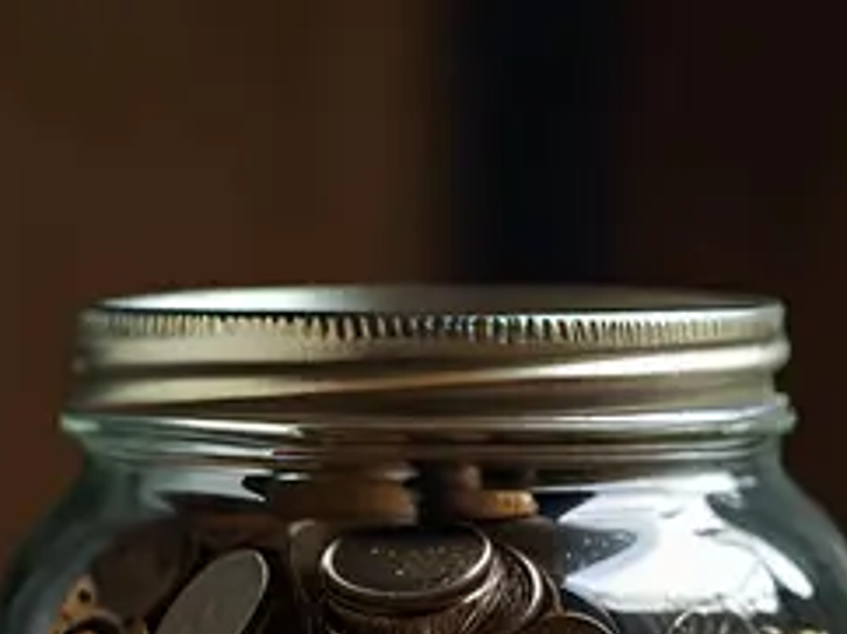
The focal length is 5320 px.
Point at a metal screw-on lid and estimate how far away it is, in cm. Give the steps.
Location: (432, 362)
Endpoints: (75, 362), (782, 362)
Apparent size = 782 - 75 = 707 px
Physical size ~ 8.1 cm
Depth = focal length * physical size / apparent size = 5320 * 8.1 / 707 = 61.0 cm
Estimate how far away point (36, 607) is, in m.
0.652
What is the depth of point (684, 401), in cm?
62.2
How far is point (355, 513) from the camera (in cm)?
60.9
